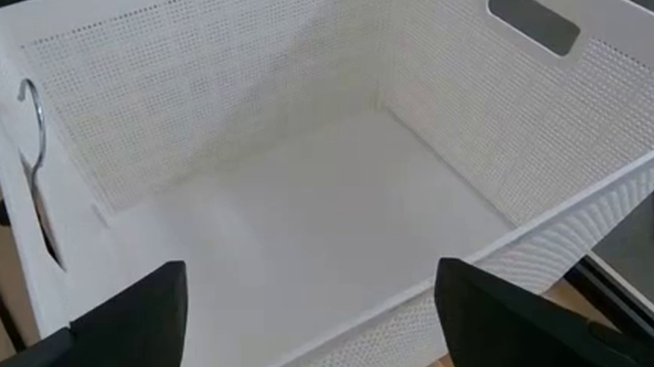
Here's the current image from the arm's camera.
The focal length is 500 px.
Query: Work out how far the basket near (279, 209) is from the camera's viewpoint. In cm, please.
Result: 47.4
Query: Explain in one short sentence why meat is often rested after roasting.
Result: Resting helps the meat hold on to its juices when it's cut.
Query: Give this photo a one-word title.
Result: Emptiness
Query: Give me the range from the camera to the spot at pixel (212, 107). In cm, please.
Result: 44.7
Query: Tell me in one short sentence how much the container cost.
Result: I can't tell what it cost from the photo.
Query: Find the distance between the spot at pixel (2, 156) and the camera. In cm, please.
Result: 22.5
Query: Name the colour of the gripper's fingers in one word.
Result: Black
